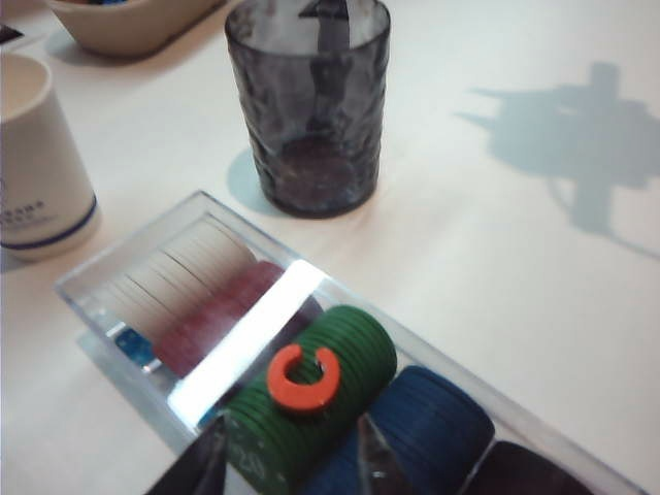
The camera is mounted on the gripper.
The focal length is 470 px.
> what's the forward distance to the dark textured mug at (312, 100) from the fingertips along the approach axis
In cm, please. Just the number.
14.9
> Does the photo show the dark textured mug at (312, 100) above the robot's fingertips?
yep
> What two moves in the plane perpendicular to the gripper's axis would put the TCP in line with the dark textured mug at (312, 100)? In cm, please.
left 0.4; up 3.6
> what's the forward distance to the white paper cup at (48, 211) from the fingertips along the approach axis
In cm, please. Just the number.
14.2
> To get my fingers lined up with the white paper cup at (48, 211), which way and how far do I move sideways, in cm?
left 13.2
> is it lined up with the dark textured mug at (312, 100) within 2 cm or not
nope
